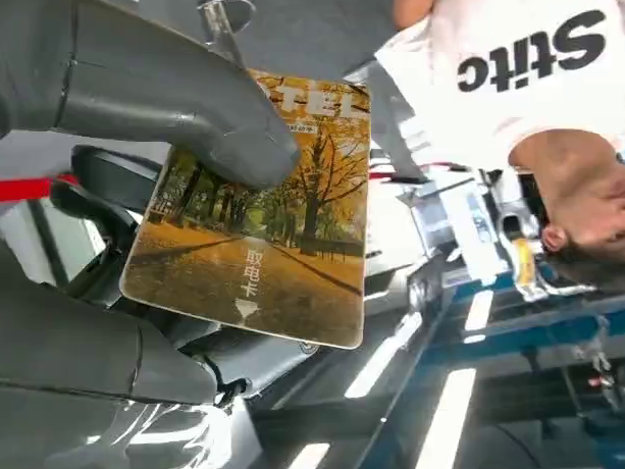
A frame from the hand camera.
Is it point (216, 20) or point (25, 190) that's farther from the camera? The more distant is point (216, 20).
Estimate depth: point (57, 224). Maybe 3.08 m.
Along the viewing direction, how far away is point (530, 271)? Maybe 1.87 m.
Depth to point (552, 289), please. Somewhere near 1.93 m.
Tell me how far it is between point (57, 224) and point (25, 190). Roughly 2.49 m in a straight line.
